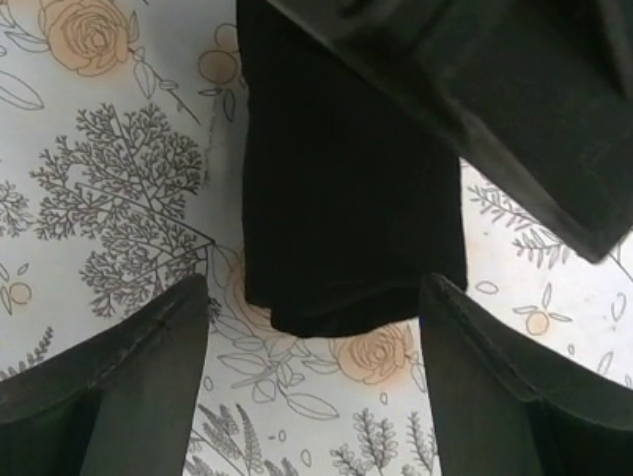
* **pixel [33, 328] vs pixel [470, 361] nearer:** pixel [470, 361]
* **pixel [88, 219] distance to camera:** 21 cm
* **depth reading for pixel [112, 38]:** 20 cm
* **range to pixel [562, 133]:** 9 cm
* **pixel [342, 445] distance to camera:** 24 cm
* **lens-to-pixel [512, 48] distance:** 8 cm
